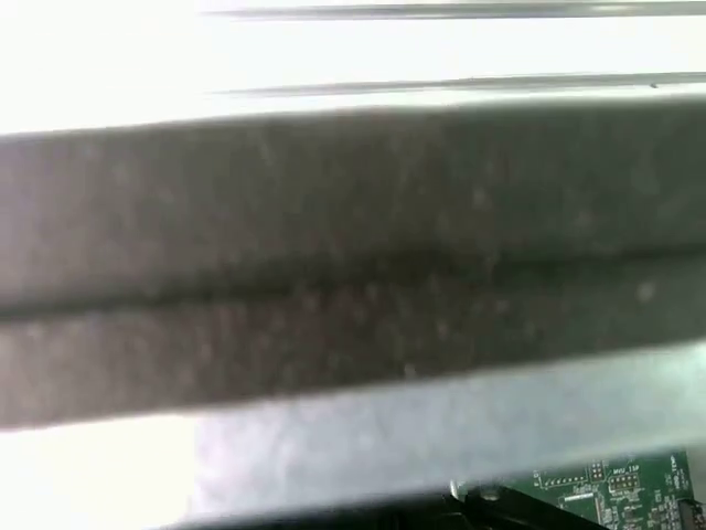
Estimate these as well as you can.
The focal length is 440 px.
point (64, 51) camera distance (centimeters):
19
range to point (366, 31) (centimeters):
21
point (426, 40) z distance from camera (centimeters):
21
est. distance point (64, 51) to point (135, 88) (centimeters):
3
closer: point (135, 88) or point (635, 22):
point (135, 88)
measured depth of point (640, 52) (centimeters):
23
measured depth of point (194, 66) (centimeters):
20
